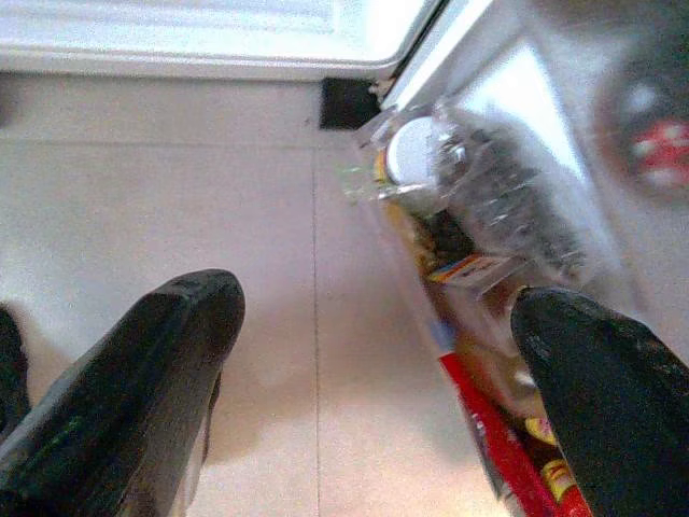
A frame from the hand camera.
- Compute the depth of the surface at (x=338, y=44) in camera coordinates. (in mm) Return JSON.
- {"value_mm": 554}
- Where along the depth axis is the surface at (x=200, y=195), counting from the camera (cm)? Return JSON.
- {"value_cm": 62.8}
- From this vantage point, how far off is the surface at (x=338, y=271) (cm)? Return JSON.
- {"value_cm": 64.9}
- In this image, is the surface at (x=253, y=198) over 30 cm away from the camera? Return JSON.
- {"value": true}
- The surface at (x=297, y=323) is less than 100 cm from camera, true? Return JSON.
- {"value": true}
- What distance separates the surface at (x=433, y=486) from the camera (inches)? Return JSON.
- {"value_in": 26.0}
